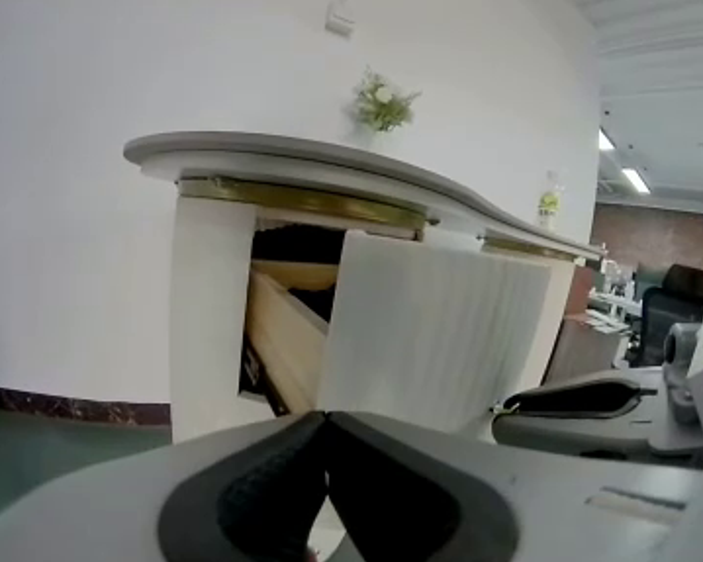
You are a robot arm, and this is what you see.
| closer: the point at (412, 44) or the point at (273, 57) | the point at (273, 57) |
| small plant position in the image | (382, 100) |
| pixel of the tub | no tub in view |
